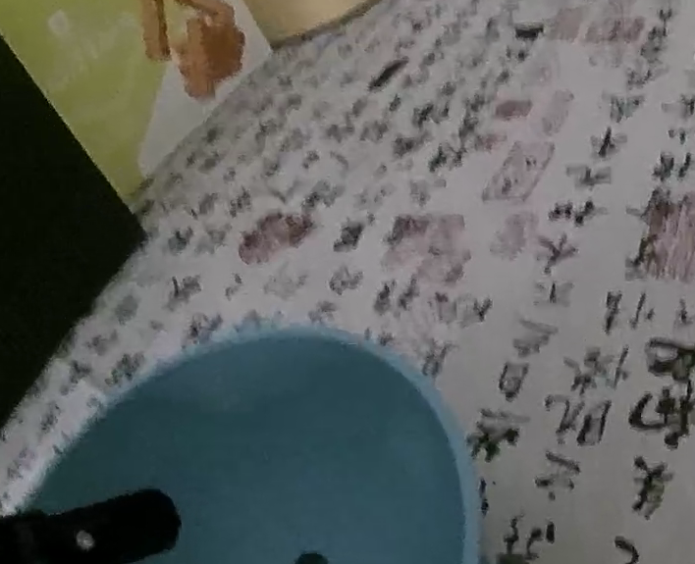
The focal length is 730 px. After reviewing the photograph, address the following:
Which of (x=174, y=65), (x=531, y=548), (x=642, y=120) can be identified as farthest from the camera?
(x=174, y=65)

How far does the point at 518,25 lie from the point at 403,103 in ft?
0.351

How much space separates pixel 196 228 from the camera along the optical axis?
455mm

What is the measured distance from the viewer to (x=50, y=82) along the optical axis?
0.473 m

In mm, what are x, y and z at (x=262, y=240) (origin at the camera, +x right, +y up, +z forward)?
(-47, 23, 405)

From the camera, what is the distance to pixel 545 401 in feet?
0.813

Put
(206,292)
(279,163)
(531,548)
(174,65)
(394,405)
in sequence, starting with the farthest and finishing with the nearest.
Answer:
(174,65) > (279,163) > (206,292) > (531,548) > (394,405)

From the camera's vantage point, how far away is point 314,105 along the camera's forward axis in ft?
1.677

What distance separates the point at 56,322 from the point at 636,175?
0.336 metres

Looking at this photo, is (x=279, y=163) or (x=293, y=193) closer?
(x=293, y=193)

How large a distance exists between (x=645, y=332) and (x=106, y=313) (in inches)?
12.24

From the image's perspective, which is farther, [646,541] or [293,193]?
[293,193]

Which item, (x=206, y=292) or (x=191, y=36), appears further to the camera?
(x=191, y=36)

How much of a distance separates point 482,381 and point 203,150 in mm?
347

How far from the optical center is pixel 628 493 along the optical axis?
0.208m

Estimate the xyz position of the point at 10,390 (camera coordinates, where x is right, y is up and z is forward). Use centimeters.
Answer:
(-20.1, -5.8, 39.9)

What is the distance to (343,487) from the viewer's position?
0.635 feet

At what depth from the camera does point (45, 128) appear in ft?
1.342

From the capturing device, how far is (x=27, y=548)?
0.478 ft

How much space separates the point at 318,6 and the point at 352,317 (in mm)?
394

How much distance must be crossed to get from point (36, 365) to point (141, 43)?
260 mm

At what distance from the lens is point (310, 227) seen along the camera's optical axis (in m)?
0.393

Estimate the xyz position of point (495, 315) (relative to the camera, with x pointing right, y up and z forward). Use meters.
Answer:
(0.059, -0.013, 0.289)
